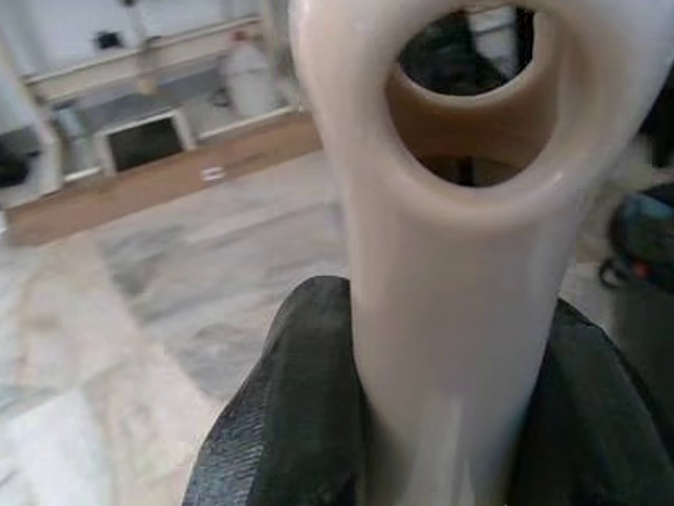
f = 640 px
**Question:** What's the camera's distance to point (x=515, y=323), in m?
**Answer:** 0.061 metres

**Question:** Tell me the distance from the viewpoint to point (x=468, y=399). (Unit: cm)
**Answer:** 6.5 centimetres

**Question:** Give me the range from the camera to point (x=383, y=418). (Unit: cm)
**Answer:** 6.9 centimetres

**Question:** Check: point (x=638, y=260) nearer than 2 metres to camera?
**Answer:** yes

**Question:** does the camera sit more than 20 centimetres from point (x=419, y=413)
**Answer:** no

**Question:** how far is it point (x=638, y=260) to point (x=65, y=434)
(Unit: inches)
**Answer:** 38.7 inches

